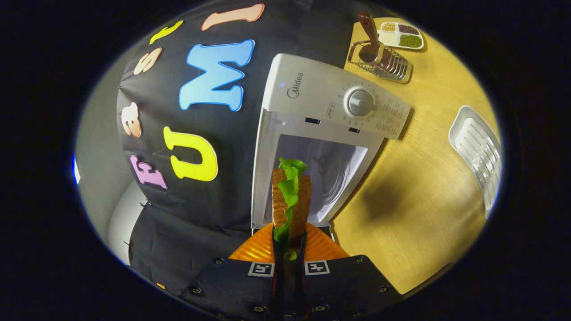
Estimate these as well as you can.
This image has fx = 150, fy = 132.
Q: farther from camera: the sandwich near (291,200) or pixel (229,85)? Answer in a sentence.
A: Between the sandwich near (291,200) and pixel (229,85), the more distant from the lens is pixel (229,85).
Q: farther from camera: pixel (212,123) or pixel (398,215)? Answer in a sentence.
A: Between pixel (212,123) and pixel (398,215), the more distant from the lens is pixel (212,123).
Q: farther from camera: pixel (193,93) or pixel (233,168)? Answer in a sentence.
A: Between pixel (193,93) and pixel (233,168), the more distant from the lens is pixel (233,168).
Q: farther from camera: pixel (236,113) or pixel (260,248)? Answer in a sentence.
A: Between pixel (236,113) and pixel (260,248), the more distant from the lens is pixel (236,113).
